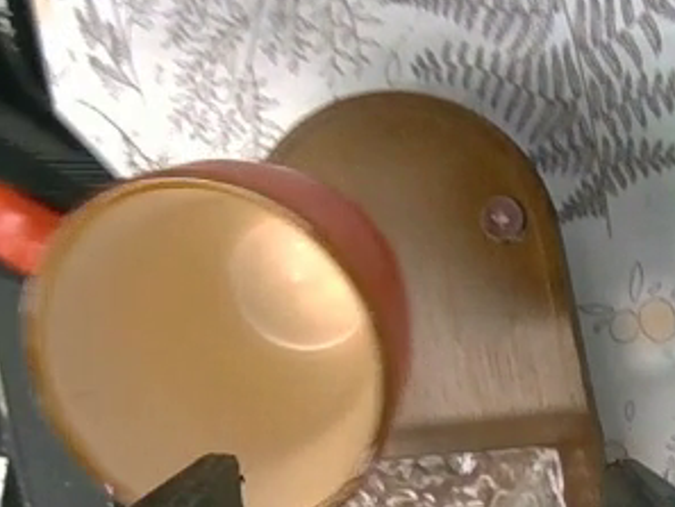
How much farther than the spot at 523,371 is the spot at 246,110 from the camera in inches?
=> 2.4 inches
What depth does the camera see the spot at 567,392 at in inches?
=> 10.4 inches
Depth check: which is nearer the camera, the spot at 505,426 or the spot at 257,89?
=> The spot at 505,426
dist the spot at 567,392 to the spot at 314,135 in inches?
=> 4.0 inches
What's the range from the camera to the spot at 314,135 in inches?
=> 11.4 inches
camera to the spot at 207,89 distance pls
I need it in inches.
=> 13.2 inches
